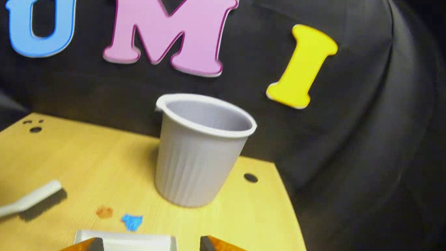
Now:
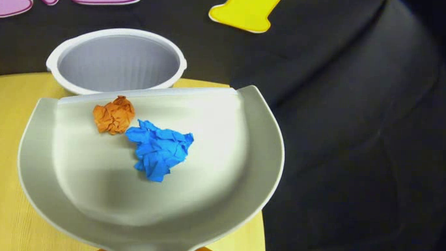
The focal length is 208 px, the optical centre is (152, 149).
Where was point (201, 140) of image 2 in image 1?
out of view
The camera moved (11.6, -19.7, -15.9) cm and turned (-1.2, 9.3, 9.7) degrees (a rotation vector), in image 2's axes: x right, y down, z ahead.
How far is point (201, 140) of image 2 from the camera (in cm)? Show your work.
Same point in image 1: out of view, so can't triangulate
Estimated depth ≈ 17.4 cm
